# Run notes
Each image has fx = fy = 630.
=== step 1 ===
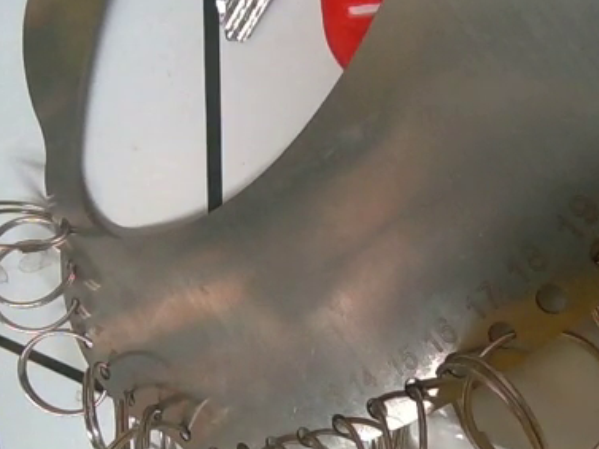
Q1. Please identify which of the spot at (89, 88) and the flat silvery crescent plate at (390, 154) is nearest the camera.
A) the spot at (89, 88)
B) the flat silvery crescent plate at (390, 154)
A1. B

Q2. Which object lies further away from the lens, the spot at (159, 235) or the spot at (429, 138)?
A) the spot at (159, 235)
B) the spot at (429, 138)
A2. A

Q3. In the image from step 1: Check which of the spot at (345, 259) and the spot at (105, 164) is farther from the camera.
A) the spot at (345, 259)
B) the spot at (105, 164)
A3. B

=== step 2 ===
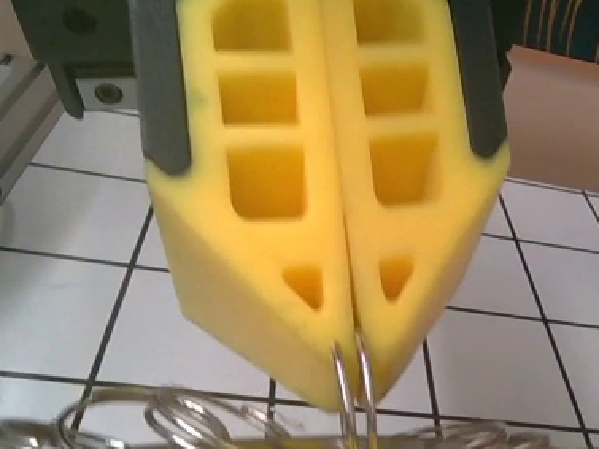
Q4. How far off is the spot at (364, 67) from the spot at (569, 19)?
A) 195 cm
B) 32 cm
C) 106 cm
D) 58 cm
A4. D

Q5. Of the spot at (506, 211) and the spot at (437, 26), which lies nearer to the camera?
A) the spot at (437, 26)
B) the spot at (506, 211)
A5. A

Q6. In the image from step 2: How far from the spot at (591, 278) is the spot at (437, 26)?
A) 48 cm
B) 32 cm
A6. A

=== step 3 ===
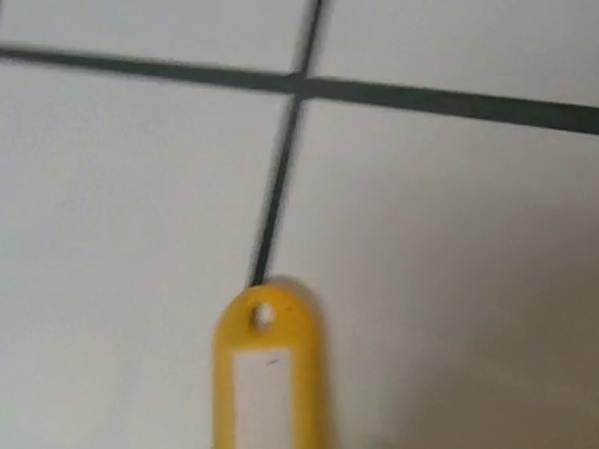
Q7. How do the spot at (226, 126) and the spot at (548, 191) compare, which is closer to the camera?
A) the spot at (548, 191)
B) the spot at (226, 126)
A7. A

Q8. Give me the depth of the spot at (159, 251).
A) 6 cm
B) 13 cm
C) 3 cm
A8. B

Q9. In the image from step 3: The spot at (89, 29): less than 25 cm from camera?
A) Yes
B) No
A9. A

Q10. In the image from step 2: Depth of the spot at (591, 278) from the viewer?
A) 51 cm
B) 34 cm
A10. A

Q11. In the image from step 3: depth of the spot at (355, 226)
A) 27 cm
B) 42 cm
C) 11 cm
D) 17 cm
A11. C

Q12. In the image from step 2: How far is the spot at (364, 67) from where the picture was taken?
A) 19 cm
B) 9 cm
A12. B

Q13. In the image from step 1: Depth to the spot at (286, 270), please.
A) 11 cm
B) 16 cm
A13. A

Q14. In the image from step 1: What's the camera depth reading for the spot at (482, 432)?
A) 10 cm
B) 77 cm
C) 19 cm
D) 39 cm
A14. A

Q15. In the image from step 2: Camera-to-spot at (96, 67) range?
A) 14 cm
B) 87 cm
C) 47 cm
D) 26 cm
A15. A

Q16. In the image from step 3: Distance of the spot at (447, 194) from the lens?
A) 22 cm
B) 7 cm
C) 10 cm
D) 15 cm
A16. C

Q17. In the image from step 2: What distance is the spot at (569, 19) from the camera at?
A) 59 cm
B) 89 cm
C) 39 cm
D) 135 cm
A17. A

